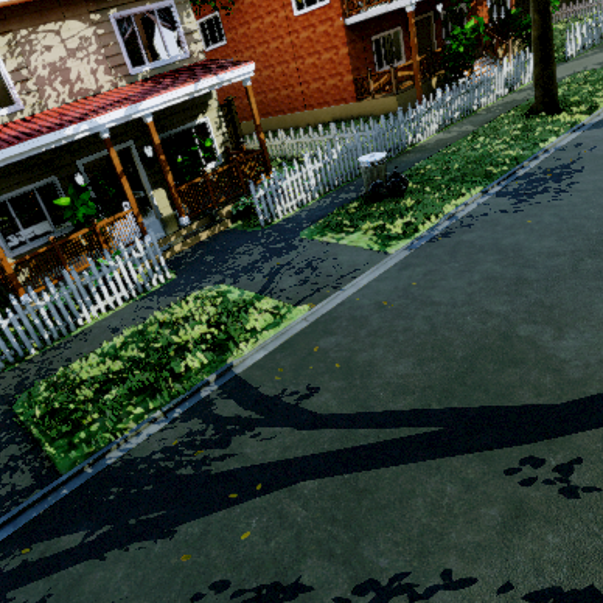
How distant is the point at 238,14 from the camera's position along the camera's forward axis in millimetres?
24431

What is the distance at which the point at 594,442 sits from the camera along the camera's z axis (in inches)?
189

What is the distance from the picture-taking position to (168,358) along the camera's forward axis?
7976 mm

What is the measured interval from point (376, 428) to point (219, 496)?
189 centimetres

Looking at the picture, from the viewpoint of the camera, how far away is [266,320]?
8493 mm

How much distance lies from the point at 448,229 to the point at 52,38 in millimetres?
10259

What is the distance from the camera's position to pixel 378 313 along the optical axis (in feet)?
25.8

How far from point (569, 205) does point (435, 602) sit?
8117 mm

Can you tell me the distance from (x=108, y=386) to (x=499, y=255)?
22.0 ft

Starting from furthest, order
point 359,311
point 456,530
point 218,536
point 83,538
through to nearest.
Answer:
point 359,311, point 83,538, point 218,536, point 456,530

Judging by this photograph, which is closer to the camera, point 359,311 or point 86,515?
point 86,515

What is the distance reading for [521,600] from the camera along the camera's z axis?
11.9 feet

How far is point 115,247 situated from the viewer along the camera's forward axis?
12945 millimetres

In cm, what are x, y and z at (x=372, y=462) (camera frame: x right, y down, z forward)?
(71, 168, 511)

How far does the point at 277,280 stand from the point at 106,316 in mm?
3737

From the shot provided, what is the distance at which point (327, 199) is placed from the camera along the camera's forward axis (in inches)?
536

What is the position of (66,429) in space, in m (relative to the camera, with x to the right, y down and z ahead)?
(-3.44, 1.88, 6.77)

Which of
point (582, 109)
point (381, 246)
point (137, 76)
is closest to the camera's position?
point (381, 246)

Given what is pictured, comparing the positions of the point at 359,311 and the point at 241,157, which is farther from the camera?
the point at 241,157

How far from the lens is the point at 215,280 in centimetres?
1043

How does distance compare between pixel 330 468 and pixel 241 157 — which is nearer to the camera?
pixel 330 468

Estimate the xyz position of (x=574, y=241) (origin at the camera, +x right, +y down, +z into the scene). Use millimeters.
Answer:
(4219, -879, 8457)

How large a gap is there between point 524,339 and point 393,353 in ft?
5.11
